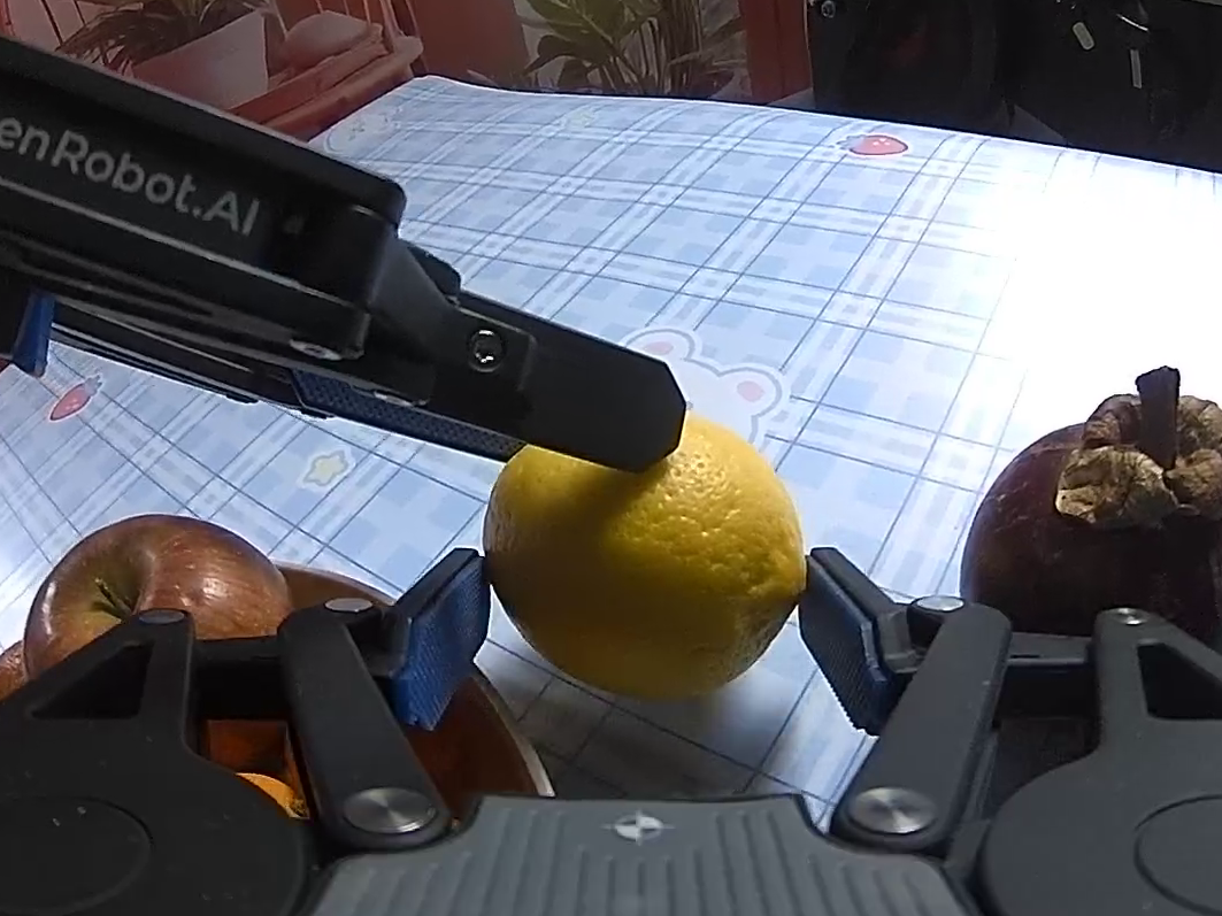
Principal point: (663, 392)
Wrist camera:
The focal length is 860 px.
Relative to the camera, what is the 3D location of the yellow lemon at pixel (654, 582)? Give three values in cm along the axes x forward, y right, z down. [11.9, 0.2, 3.2]
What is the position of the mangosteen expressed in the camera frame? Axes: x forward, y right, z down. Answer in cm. [11.3, 7.5, 2.3]
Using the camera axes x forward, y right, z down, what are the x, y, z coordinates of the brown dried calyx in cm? [11.9, 8.3, 1.6]
